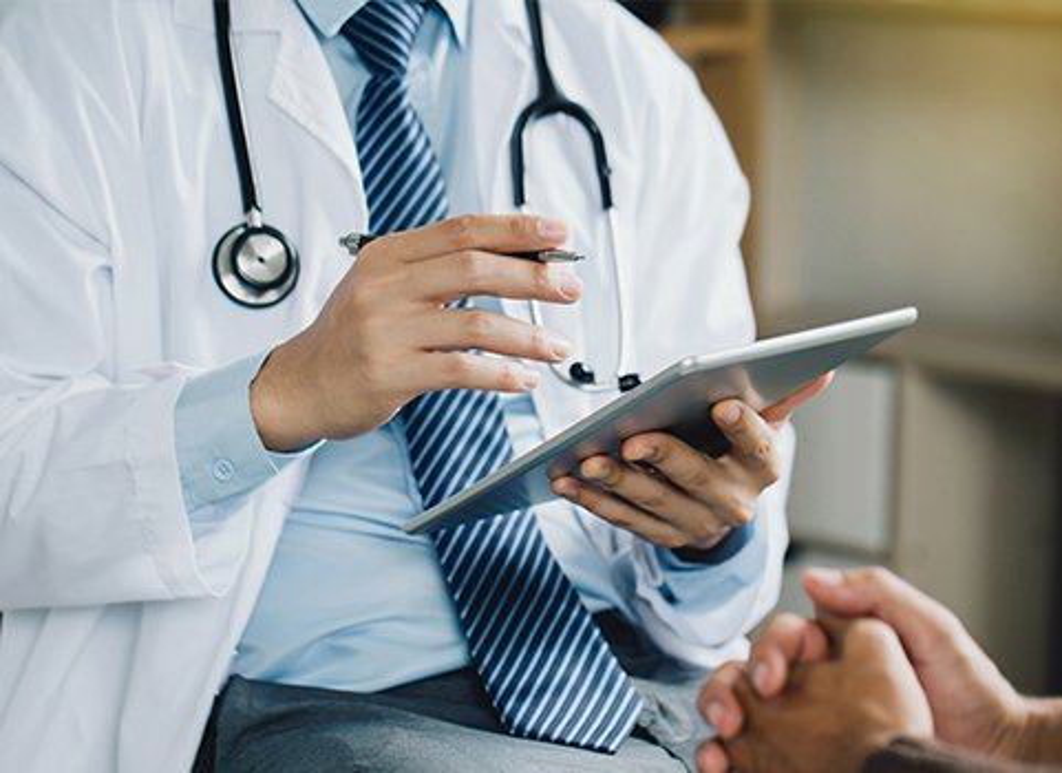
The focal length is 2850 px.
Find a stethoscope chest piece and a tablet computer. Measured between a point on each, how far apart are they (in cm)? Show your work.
Stethoscope chest piece: at (255, 266), depth ~ 153.9 cm
Tablet computer: at (667, 409), depth ~ 138.9 cm
Offset in the image plane ~ 22.9 cm
Depth offset = 153.9 - 138.9 = 15.0 cm
Straight-line distance = sqrt(offset in the image plane**2 + depth offset**2) = sqrt(22.9**2 + 15.0**2) = 27.4 cm
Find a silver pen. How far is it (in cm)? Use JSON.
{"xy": [535, 255], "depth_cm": 140.1}
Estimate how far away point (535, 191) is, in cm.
163.6
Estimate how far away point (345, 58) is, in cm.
161.6
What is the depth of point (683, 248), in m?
1.689
